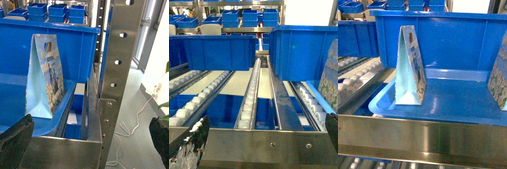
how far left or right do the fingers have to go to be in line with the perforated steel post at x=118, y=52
For the perforated steel post at x=118, y=52: 60 mm to the right.
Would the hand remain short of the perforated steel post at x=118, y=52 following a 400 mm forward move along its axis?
no
